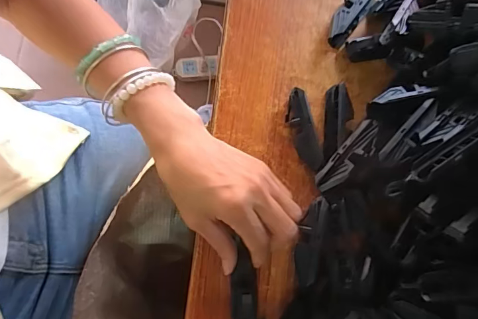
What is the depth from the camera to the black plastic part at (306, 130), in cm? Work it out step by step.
Edges: (291, 90), (315, 172)
Actual size across the line of sight ~ 7.5 cm
Size in pixels = sqrt((315 - 291)**2 + (172 - 90)**2) = 85 px
Focal length ~ 390 px
Depth = focal length * actual size / size in pixels = 390 * 7.5 / 85 = 34.4 cm
